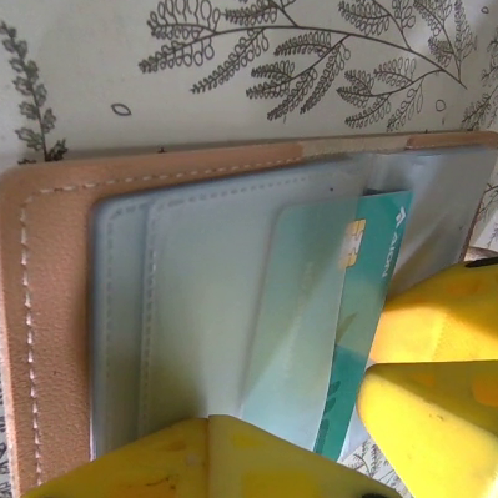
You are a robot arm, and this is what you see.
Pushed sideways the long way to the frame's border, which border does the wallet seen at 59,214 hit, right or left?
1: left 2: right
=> 2
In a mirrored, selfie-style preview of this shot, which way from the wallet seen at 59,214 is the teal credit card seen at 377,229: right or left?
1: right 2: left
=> 2
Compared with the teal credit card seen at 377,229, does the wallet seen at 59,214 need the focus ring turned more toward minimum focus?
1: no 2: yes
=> 2
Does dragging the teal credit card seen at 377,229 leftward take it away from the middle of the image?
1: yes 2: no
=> 2
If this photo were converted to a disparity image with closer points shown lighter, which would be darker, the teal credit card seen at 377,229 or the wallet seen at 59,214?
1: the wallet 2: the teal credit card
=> 2
